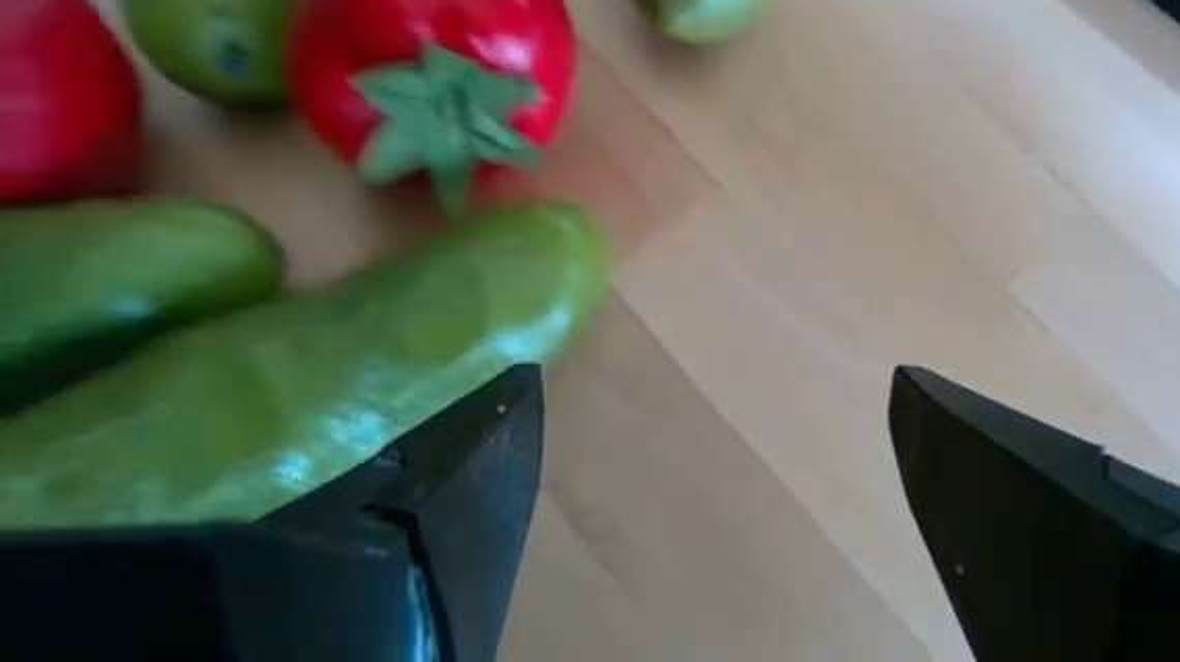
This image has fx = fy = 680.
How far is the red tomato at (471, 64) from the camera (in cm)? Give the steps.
True size ≈ 6.6 cm
Opposite edges: (290, 64), (574, 64)
Size in the image = 574 − 290 = 284 px
Distance from the camera = focal length × true size ÷ size in the image = 680 × 6.6 ÷ 284 = 15.8 cm
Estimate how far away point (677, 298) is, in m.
0.191
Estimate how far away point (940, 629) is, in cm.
16.7
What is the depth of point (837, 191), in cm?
21.2
